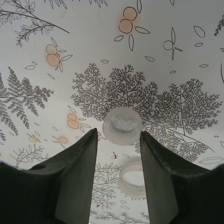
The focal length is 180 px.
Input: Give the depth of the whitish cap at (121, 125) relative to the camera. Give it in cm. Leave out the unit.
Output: 16.4
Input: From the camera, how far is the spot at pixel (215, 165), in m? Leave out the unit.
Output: 0.167
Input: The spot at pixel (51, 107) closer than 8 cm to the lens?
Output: No.
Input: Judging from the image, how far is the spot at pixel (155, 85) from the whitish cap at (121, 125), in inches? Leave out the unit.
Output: 1.9
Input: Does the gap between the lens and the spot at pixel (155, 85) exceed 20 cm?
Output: No.
